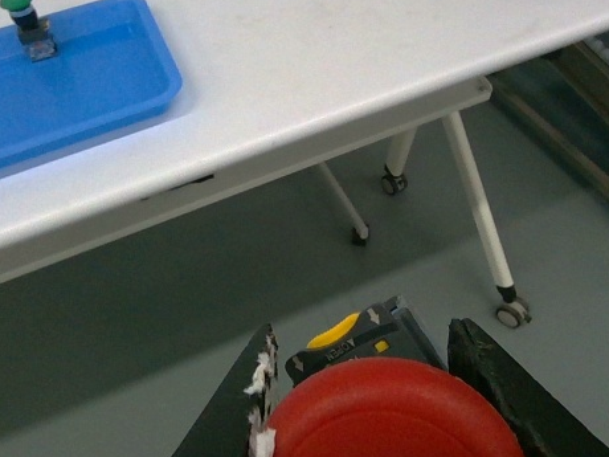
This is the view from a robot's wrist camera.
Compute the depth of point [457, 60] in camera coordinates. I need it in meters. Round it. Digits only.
0.62
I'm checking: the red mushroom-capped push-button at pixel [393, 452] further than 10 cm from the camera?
No
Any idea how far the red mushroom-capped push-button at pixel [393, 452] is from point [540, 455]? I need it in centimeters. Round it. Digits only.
2
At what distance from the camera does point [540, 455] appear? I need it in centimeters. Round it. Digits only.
7
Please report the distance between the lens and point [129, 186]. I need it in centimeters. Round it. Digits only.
55
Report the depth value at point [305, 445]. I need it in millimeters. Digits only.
72
